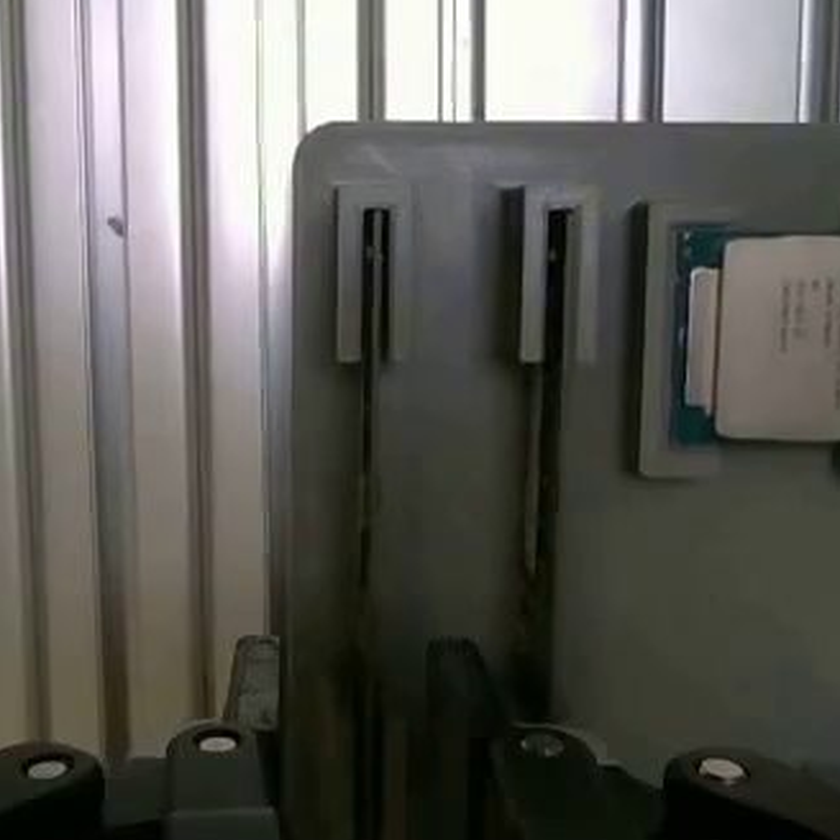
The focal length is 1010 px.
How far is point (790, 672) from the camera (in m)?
0.227
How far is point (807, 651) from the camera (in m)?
0.226
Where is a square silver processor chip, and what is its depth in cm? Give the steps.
Pixel: (810, 316)
Edges: (805, 442), (813, 237)
Span in the image = sqrt((813 - 805)^2 + (442 - 237)^2) = 205 px
Real span: about 4.2 cm
Distance from the camera = focal length * real span / span in the image = 1010 * 4.2 / 205 = 20.7 cm
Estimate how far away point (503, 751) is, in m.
0.107
